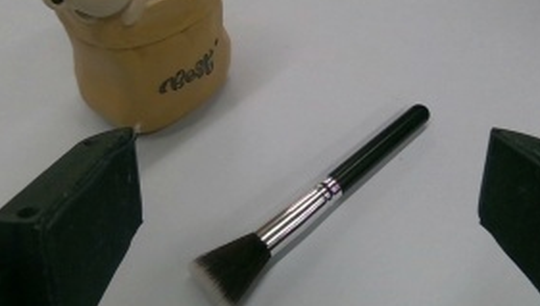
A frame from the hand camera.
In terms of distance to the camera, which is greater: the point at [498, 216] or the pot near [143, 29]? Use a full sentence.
Of the point at [498, 216] and the pot near [143, 29], the more remote from the camera is the pot near [143, 29].
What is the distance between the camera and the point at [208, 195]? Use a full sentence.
The point at [208, 195] lies at roughly 20.6 cm from the camera.
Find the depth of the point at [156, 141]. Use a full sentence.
Seen from the camera, the point at [156, 141] lies at a depth of 22.3 cm.
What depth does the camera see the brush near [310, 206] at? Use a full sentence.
In camera coordinates, the brush near [310, 206] has a depth of 19.4 cm.
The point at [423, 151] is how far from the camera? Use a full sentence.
The point at [423, 151] lies at roughly 22.4 cm from the camera.
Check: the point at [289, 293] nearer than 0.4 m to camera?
yes
